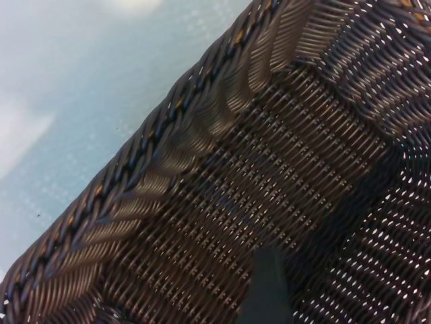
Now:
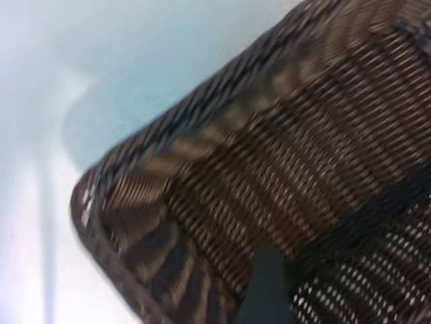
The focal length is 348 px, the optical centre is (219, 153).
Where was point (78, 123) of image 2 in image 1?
[21, 188]
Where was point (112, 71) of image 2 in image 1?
[49, 130]
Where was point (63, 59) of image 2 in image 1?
out of view
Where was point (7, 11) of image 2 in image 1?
out of view
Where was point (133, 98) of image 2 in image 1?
[76, 153]
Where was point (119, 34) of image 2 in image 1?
[52, 91]
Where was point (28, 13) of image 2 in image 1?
out of view
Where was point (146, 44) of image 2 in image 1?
[81, 97]
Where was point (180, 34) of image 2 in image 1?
[115, 83]
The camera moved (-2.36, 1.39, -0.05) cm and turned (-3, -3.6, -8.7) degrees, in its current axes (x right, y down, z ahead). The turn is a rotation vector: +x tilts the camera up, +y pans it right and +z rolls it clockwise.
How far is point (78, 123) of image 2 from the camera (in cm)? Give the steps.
In image 1: (21, 188)
Lens distortion: small
With the camera's turn undone = (21, 188) rotated by (3, 3.6, 8.7) degrees = (48, 141)
Parallax in x = 48 − 78 = -30 px
Pixels from centre = 48 − 219 = -171 px
Depth = (focal length × move right − pixels from centre × move ahead) ÷ parallax = (348 × (-2.36) − (-171) × (-0.05)) ÷ (-30) = (-821.28 − 8.55) ÷ (-30) = -829.83 ÷ (-30) = 27.7 cm
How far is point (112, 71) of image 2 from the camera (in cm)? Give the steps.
In image 1: (49, 130)
Lens distortion: small
With the camera's turn undone = (49, 130) rotated by (3, 3.6, 8.7) degrees = (81, 89)
Parallax in x = 81 − 112 = -31 px
Pixels from centre = 81 − 219 = -138 px
Depth = (focal length × move right − pixels from centre × move ahead) ÷ parallax = (348 × (-2.36) − (-138) × (-0.05)) ÷ (-31) = (-821.28 − 6.9) ÷ (-31) = -828.18 ÷ (-31) = 26.7 cm
